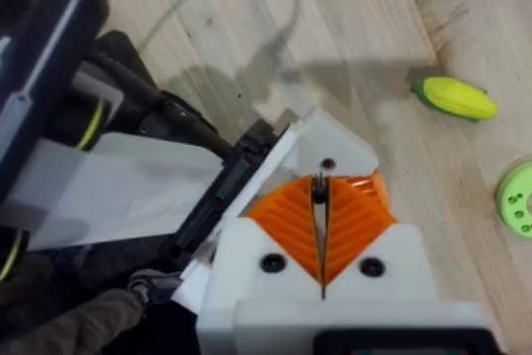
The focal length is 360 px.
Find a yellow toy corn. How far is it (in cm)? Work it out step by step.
Location: (457, 97)
Edge pixels: (412, 82), (497, 111)
Size in pixels = √((497 - 412)² + (111 - 82)²) = 90 px
Real size ≈ 9.2 cm
Depth = focal length × real size / size in pixels = 360 × 9.2 / 90 = 36.8 cm
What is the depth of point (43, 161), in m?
0.13
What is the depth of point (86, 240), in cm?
17.1
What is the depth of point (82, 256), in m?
1.48
